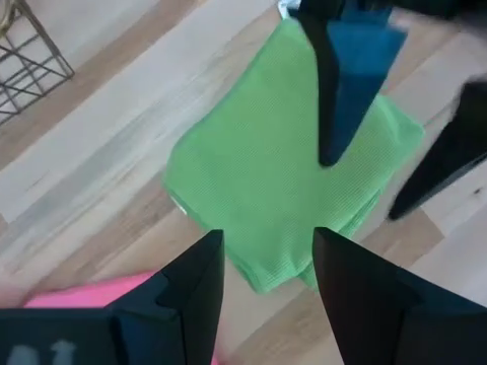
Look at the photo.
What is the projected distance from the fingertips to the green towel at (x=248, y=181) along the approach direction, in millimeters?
182 mm
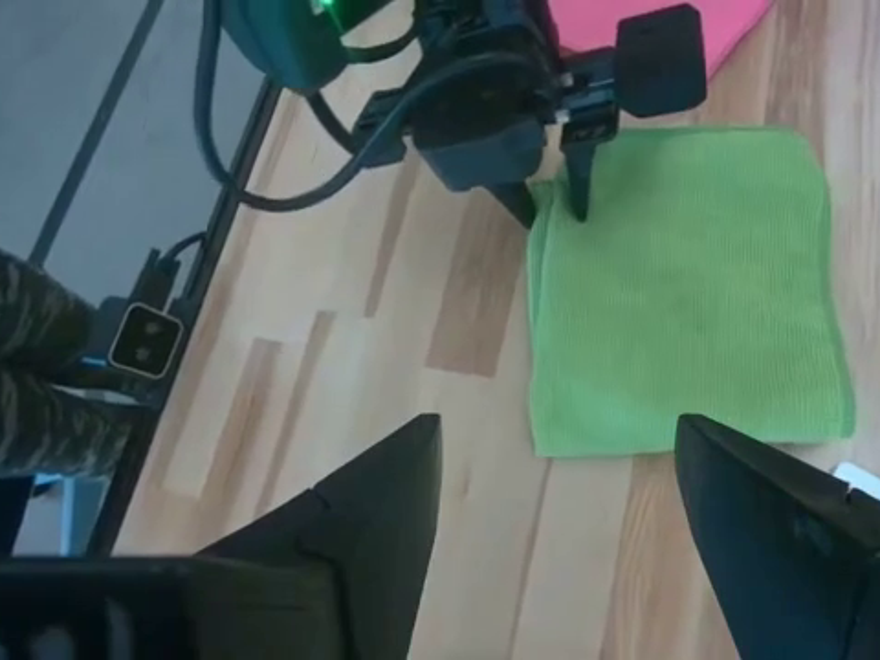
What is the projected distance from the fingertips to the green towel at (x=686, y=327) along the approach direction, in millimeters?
218 mm
